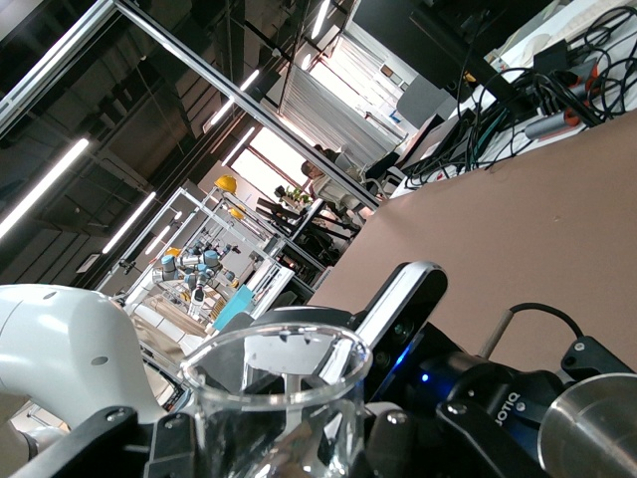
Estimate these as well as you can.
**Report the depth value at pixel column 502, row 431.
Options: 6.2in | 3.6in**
3.6in

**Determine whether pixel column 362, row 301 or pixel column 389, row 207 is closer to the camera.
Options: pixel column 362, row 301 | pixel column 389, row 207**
pixel column 362, row 301

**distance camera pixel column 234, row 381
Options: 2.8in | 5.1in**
5.1in

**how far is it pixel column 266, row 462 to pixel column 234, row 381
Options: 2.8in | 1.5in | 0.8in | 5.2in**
1.5in

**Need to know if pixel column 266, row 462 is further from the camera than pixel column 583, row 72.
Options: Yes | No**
No

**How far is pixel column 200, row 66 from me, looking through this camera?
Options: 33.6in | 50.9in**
50.9in

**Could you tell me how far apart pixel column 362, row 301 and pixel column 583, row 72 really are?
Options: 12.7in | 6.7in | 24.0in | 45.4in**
24.0in

